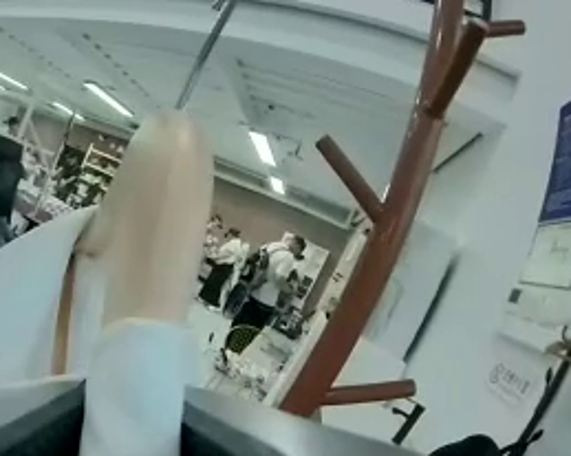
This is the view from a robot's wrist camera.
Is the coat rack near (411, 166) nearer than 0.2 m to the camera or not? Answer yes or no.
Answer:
No.
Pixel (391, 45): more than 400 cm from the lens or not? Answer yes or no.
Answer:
No.
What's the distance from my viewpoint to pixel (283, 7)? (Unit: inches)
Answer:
80.8
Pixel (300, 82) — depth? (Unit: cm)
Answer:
307.6
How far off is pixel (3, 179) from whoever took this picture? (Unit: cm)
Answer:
177.5
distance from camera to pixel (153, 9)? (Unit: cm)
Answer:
212.1
